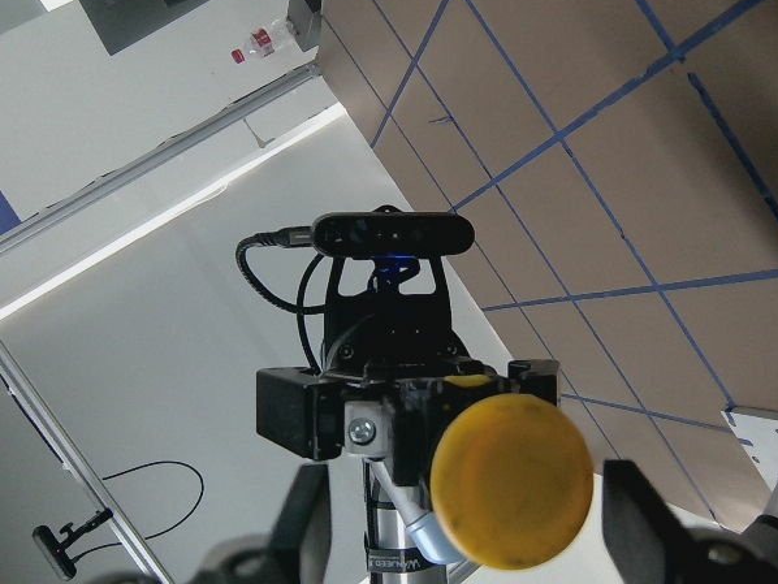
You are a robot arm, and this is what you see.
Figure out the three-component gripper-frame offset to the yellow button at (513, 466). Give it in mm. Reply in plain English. The fingertips need to go 9 millimetres to the right, 17 millimetres up and 24 millimetres back.
